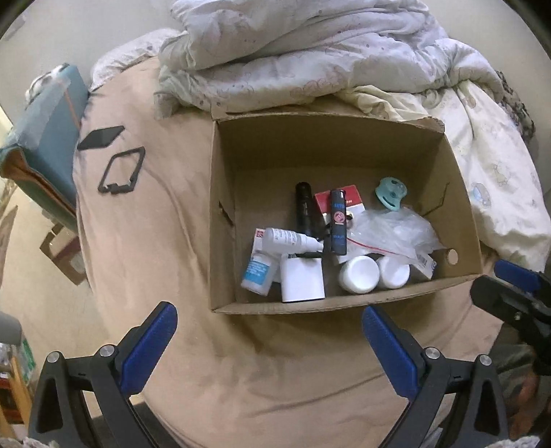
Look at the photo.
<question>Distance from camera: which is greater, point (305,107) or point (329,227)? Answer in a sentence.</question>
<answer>Depth comparison of point (305,107) and point (329,227): the farther is point (305,107).</answer>
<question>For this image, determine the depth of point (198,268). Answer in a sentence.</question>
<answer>Point (198,268) lies at roughly 10.2 inches from the camera.</answer>
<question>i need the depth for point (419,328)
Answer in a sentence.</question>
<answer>Along the camera's viewing axis, point (419,328) is 8.4 inches out.</answer>
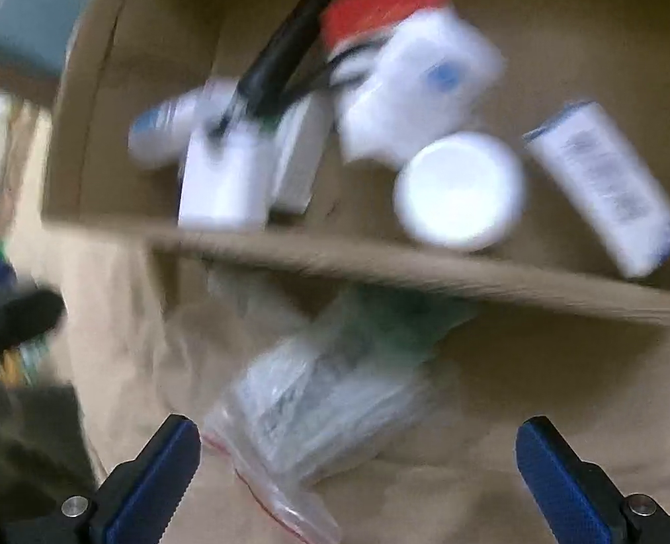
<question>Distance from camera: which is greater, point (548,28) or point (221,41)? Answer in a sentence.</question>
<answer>Depth comparison of point (548,28) and point (221,41): the farther is point (221,41).</answer>
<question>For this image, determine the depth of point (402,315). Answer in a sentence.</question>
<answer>Point (402,315) lies at roughly 6.6 inches from the camera.</answer>
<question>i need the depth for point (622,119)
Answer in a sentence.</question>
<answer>Along the camera's viewing axis, point (622,119) is 5.5 inches out.</answer>
